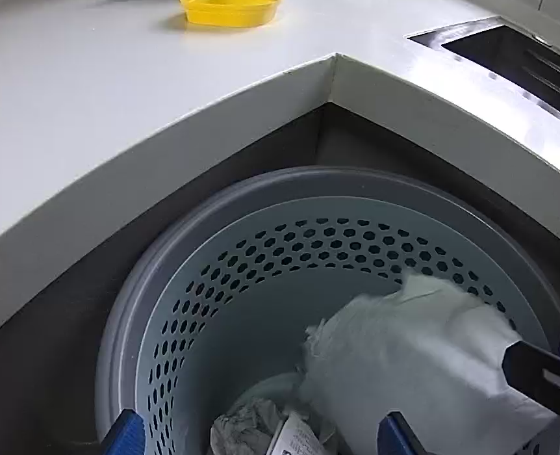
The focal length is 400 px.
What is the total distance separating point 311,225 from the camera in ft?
0.873

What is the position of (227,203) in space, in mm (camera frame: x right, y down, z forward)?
(-29, -13, 217)

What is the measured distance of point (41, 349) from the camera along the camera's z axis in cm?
15.1

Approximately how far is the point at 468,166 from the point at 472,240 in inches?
2.09

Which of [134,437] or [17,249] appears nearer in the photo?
[134,437]

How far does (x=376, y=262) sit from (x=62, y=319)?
0.716 feet

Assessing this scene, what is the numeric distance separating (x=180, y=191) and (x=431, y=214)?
0.159 m

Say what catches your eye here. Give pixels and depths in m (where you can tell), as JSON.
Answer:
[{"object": "white countertop", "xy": [1, 137], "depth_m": 0.151}, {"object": "perforated grey trash bin", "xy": [158, 346], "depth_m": 0.197}, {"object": "yellow dish", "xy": [230, 5]}]

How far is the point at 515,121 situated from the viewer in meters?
0.208

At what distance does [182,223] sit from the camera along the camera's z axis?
205 millimetres

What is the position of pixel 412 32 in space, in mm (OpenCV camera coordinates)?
(114, -176, 306)

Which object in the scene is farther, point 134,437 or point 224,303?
point 224,303

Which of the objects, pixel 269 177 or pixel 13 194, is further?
pixel 269 177

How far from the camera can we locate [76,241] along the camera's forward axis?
14.4 cm

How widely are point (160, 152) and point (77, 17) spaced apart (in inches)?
9.90

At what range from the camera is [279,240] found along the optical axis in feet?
0.871

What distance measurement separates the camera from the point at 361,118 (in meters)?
0.257

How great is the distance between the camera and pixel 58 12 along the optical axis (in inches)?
12.69
